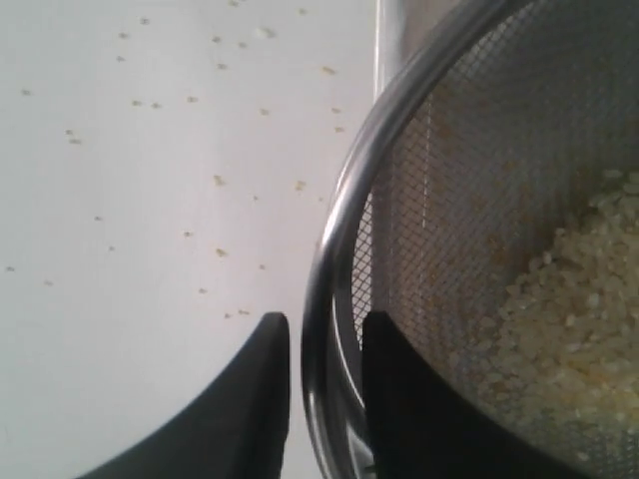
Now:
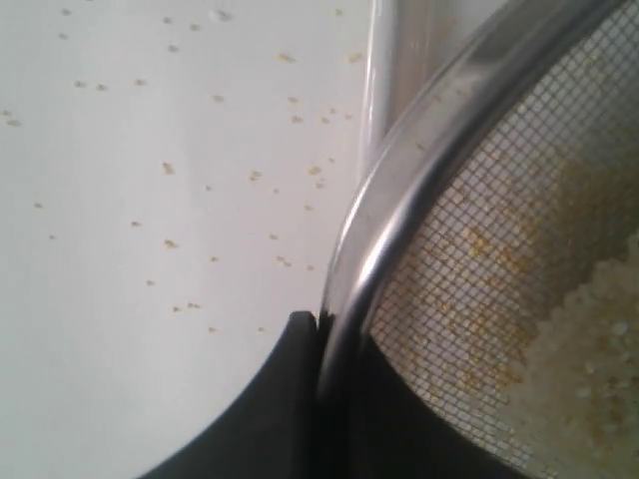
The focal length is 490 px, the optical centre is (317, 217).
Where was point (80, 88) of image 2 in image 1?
[136, 106]
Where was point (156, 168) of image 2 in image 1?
[206, 180]
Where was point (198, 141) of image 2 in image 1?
[245, 153]
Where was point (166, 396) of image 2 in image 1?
hidden
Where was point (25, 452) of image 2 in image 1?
[85, 456]
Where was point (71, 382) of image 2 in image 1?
[128, 388]
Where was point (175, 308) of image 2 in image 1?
[226, 315]
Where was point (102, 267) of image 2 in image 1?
[157, 276]
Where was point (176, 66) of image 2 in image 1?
[224, 82]
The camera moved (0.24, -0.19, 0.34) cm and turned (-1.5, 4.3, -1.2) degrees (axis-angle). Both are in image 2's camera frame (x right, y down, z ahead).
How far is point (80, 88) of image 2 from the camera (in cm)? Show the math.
In image 1: (136, 106)
Lens distortion: small
Without the rotation = (136, 106) rotated by (1.5, -4.3, 1.2) degrees = (94, 84)
Disparity in x = 94 - 80 = 14 px
Pixels from centre = 94 - 317 = -223 px
Depth = (focal length * move right - pixels from centre * move ahead) / disparity = (490 * 0.24 - (-223) * 0.34) / 14 = (117.6 - (-75.82)) / 14 = 193.42 / 14 = 13.8 cm
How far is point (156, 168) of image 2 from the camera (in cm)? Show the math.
In image 1: (206, 180)
Lens distortion: small
Without the rotation = (206, 180) rotated by (1.5, -4.3, 1.2) degrees = (167, 163)
Disparity in x = 167 - 156 = 11 px
Pixels from centre = 167 - 317 = -150 px
Depth = (focal length * move right - pixels from centre * move ahead) / disparity = (490 * 0.24 - (-150) * 0.34) / 11 = (117.6 - (-51)) / 11 = 168.6 / 11 = 15.3 cm
